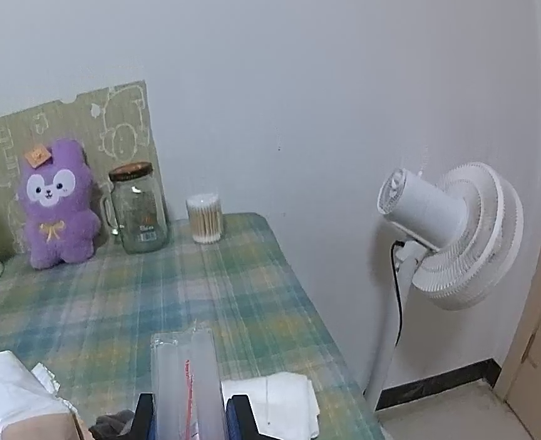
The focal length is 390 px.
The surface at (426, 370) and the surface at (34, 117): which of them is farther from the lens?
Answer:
The surface at (426, 370).
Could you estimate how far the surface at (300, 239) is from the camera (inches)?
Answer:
Around 32.6 inches.
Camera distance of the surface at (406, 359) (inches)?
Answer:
Around 42.3 inches.
